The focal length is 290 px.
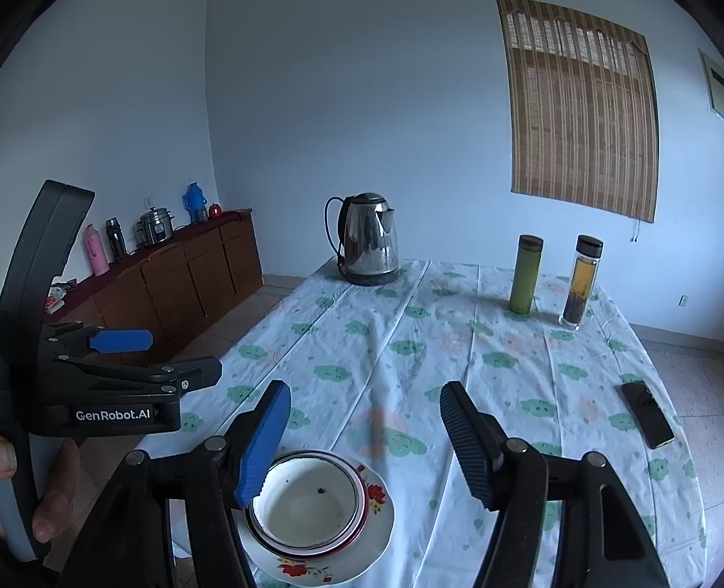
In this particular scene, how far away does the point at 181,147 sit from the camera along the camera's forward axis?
200.7cm

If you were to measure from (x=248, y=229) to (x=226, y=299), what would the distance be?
2.184 feet

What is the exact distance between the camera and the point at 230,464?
7.4 cm

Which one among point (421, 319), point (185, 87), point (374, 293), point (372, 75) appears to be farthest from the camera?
point (185, 87)

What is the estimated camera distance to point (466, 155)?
1.685 m

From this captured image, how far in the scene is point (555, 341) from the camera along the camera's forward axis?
20.94 inches

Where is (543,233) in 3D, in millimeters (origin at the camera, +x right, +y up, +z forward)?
(1230, 427, 1701)

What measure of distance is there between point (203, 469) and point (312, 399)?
412 mm

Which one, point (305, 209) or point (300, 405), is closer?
point (300, 405)

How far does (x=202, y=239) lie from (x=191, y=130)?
3.792ft

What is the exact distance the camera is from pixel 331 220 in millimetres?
2271

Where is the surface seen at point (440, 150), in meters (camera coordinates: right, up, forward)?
(0.514, 0.957, 1.730)

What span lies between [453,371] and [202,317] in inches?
84.71

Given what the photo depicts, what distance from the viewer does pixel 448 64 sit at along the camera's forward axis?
1415 mm

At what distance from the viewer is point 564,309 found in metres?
0.585

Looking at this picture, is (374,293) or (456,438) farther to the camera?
(374,293)

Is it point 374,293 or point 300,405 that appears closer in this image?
point 300,405

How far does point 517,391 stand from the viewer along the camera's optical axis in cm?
43.2

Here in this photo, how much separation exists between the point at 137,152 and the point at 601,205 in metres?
3.430

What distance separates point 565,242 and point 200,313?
9.084 ft

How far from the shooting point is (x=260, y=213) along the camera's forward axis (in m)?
2.483

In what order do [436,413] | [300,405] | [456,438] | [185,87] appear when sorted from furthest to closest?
[185,87] > [300,405] > [436,413] > [456,438]

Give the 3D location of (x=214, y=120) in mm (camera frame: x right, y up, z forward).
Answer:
(-1402, 1677, 2188)
